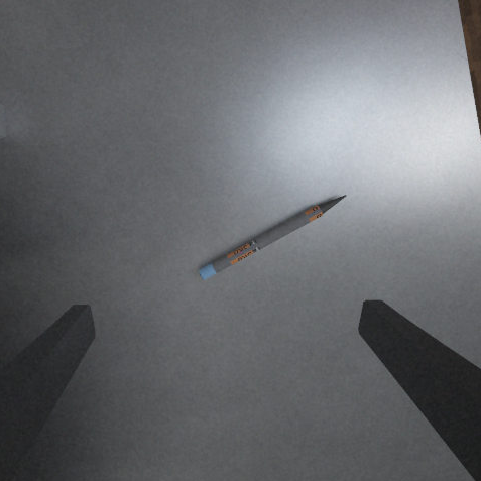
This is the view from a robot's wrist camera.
How long is a straight line from the fingertips to the pen?
155 millimeters

How long is a straight line from the fingertips to pixel (372, 369)?
299 millimeters

How long is a straight line from the fingertips to pixel (443, 262)?
279 millimeters

